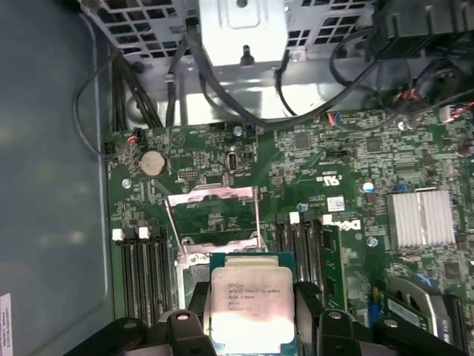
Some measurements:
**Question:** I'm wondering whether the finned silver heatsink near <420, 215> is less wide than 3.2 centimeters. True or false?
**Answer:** False

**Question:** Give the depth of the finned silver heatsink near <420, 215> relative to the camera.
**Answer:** 8.9 inches

